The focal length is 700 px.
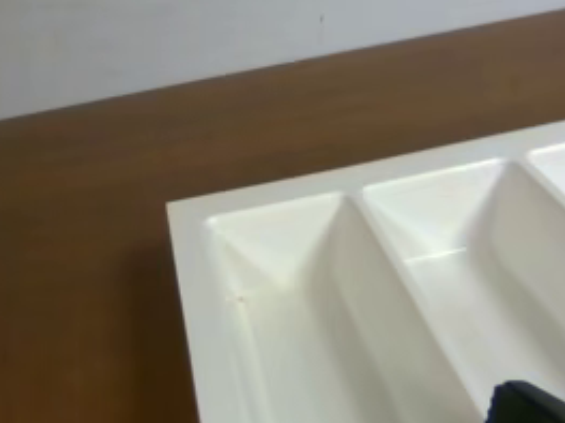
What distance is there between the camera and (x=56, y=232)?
17.21 inches

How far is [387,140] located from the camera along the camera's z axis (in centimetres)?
48.9

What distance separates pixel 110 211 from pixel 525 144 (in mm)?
247

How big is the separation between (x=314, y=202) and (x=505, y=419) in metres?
0.26

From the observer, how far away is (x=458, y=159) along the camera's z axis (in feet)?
1.21

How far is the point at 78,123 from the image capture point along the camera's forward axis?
56.5cm

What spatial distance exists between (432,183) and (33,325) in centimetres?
22.1

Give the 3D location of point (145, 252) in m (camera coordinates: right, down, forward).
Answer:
(-0.083, 0.024, 0.411)

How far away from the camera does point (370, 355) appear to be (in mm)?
326

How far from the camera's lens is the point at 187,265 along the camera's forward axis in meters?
0.32

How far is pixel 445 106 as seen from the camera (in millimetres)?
517

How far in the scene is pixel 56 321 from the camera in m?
0.37

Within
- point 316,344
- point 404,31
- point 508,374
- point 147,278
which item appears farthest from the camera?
point 404,31

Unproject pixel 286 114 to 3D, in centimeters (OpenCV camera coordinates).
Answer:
(0.1, -7.4, 53.7)

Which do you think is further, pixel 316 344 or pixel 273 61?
pixel 273 61

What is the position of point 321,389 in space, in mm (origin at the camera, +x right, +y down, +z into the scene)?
(15, 77, 315)

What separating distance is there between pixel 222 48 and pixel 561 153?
31.3 cm

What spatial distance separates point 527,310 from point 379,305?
7.2cm

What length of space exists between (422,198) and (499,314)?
65 mm

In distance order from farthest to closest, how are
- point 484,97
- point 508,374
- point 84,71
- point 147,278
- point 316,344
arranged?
point 84,71
point 484,97
point 147,278
point 316,344
point 508,374

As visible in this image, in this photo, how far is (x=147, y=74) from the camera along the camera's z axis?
595 millimetres

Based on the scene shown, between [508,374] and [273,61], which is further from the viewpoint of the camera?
[273,61]
